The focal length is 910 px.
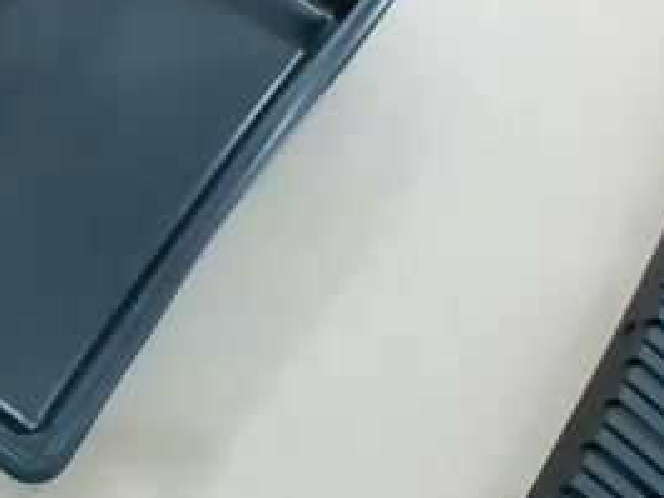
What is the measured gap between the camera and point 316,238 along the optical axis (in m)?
0.278

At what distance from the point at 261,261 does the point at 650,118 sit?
0.166m

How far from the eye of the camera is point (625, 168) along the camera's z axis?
323mm

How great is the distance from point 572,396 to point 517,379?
0.071 ft

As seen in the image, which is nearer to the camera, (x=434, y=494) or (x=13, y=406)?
(x=13, y=406)

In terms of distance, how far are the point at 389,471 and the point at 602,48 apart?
18.3 centimetres

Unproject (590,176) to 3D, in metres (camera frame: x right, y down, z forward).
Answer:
(0.092, -0.027, 0.317)

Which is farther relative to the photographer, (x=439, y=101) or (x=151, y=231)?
(x=439, y=101)

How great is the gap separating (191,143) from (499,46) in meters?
0.121

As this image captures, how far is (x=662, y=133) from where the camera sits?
1.095ft

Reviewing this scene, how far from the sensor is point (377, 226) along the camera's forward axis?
0.285 metres

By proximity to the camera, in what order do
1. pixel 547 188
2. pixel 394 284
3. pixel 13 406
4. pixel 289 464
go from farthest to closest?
1. pixel 547 188
2. pixel 394 284
3. pixel 289 464
4. pixel 13 406

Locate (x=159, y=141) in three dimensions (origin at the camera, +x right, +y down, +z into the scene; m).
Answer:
(-0.051, -0.033, 0.268)

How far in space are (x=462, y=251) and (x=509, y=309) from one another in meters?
0.024

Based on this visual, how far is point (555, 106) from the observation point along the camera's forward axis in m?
0.320

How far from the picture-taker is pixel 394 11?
31.0 centimetres

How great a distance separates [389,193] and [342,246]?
25mm

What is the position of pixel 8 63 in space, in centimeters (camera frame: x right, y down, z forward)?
(-9.6, -5.8, 26.1)

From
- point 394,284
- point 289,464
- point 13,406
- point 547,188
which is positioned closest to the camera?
point 13,406

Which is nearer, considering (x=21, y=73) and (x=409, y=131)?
(x=21, y=73)

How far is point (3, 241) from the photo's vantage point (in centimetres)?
24.5

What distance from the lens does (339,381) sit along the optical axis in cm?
26.7

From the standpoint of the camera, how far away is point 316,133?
0.943 ft
